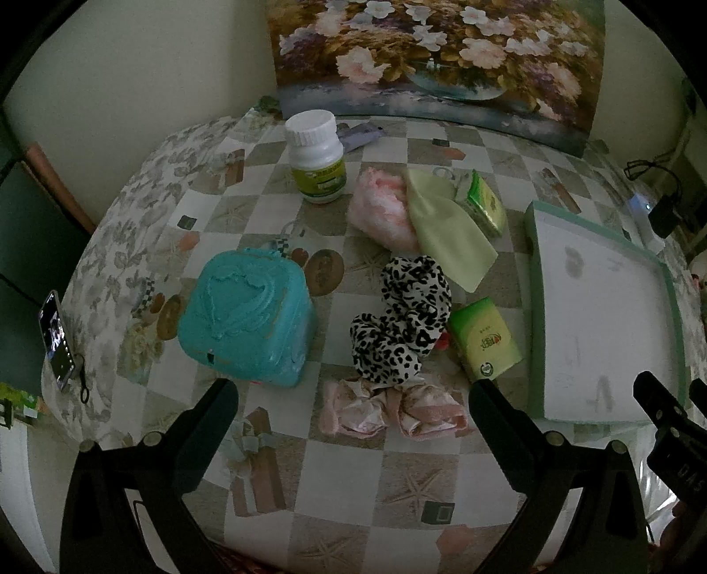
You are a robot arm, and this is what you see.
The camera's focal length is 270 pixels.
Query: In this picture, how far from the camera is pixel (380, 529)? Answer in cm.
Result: About 16.8 centimetres.
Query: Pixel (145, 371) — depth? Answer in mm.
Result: About 240 millimetres.
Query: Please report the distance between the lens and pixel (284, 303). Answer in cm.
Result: About 16.7 centimetres.
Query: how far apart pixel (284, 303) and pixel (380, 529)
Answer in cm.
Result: About 19.9 centimetres.
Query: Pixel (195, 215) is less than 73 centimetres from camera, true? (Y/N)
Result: Y.
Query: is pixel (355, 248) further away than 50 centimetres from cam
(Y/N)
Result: N.
